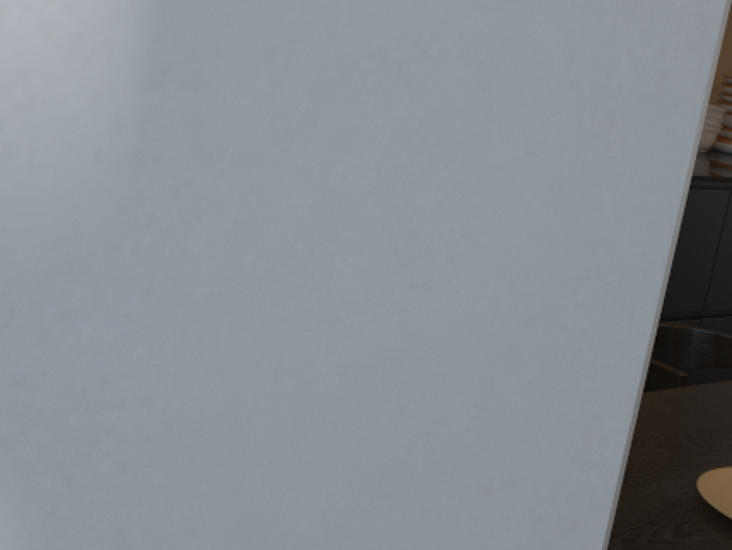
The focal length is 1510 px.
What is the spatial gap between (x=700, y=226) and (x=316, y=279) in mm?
4375

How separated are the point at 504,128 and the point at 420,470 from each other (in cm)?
6

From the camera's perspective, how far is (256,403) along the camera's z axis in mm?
220

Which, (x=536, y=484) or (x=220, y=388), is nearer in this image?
(x=220, y=388)

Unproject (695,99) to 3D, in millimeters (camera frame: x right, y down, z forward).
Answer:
(61, -32, 282)

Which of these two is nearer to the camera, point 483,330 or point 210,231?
point 210,231

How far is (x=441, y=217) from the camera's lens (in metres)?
0.24

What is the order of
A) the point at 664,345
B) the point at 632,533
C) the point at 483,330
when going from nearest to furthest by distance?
the point at 483,330 < the point at 632,533 < the point at 664,345

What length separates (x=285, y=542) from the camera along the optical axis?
0.76 ft

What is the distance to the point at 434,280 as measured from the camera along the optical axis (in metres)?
0.24

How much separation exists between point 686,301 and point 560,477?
4356mm

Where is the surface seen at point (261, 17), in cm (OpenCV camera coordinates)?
(-1, -3, 20)

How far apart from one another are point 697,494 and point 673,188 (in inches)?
72.7

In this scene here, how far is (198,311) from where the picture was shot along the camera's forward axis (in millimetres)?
207

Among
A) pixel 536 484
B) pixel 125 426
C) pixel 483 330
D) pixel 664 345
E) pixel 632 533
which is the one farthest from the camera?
pixel 664 345

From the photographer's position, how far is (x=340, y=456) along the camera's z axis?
0.24 metres

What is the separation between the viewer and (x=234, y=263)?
8.2 inches

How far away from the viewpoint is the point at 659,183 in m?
0.28

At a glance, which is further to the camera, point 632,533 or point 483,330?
point 632,533

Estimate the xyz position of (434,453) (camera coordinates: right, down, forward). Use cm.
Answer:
(1, 3, 25)

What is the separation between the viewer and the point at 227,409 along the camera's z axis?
215 millimetres

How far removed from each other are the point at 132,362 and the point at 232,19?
0.05m
